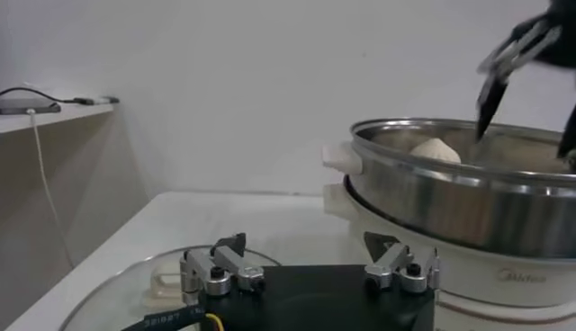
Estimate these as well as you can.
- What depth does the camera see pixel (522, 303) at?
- approx. 26.8 cm
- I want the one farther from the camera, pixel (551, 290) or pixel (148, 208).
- pixel (148, 208)
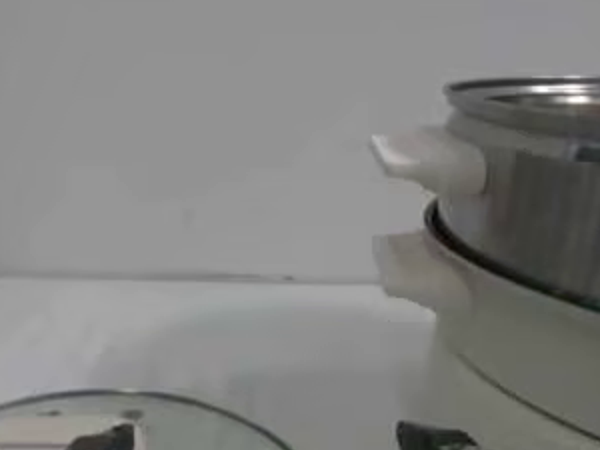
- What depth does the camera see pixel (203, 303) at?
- approx. 62.4 cm
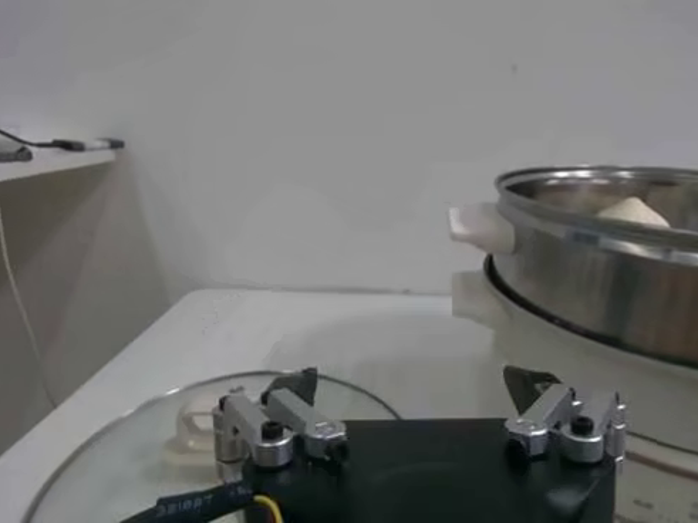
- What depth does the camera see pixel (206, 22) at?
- approx. 62.6 cm
